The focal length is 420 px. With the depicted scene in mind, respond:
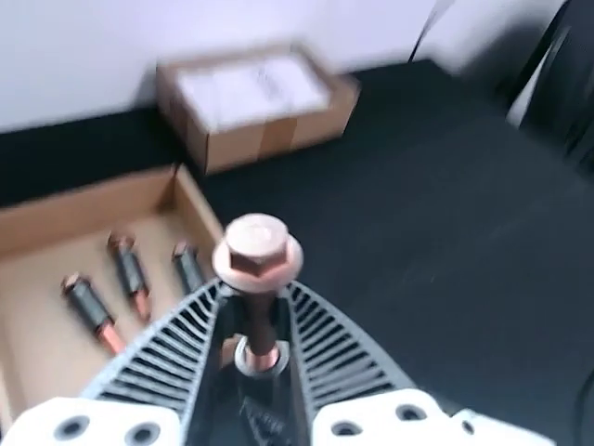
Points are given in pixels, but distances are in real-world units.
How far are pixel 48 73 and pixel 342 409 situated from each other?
0.406 metres

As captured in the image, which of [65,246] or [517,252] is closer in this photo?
[65,246]

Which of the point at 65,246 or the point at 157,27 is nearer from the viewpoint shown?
the point at 65,246

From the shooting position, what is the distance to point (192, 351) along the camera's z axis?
3.55 inches

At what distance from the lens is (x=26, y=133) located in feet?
1.218

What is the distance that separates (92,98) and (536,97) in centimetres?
69.8

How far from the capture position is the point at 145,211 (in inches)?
12.93

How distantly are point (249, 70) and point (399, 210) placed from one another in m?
0.201

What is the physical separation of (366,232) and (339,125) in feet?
0.423

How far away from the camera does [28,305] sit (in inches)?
10.58

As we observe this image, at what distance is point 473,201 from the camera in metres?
0.437

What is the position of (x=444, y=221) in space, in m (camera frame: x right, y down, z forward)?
(0.151, 0.004, 0.411)

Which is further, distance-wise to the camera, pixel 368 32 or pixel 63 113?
pixel 368 32

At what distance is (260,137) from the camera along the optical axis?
0.392 meters

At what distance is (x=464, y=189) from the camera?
1.462 feet

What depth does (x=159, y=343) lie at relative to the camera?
9.3cm

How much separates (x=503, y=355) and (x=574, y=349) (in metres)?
0.067

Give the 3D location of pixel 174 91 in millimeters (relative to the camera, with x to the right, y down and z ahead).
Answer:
(-101, -111, 375)

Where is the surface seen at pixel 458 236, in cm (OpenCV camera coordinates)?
(16.1, 1.8, 40.3)

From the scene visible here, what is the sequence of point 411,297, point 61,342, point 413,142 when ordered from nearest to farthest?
point 61,342
point 411,297
point 413,142

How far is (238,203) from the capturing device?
1.205 ft

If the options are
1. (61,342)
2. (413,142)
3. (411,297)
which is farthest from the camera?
(413,142)

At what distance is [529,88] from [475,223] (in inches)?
18.00
